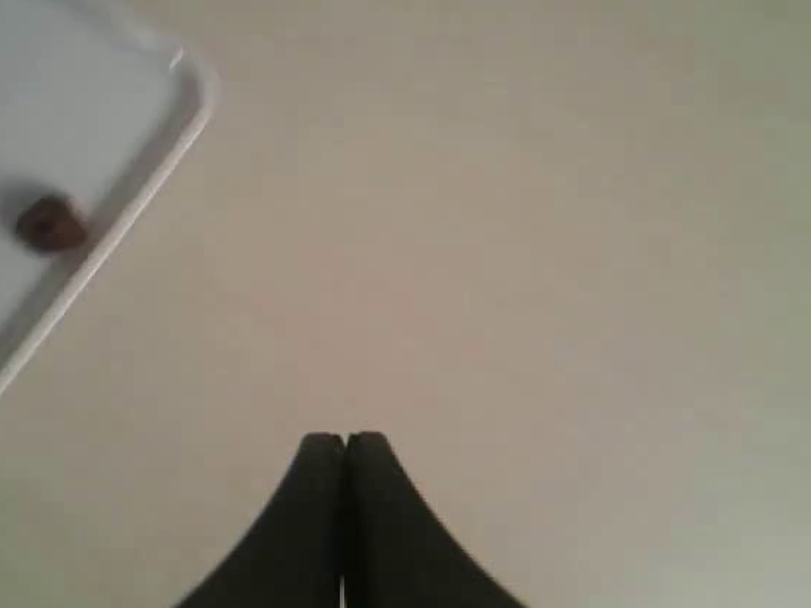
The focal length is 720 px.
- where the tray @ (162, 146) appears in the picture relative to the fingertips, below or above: above
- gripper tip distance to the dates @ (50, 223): 249 millimetres
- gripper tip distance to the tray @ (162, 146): 268 millimetres
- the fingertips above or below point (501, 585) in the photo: above
